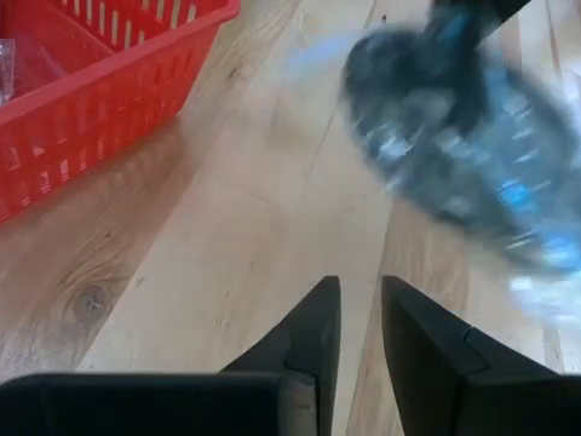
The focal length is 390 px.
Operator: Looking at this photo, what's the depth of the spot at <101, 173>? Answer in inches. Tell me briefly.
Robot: 6.1 inches, roughly.
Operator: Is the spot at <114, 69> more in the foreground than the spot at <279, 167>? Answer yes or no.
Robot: yes
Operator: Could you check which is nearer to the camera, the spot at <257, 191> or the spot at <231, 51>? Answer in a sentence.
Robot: The spot at <257, 191> is in front.
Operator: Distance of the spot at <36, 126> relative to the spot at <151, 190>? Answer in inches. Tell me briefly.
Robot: 2.3 inches
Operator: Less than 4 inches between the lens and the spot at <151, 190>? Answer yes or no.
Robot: no
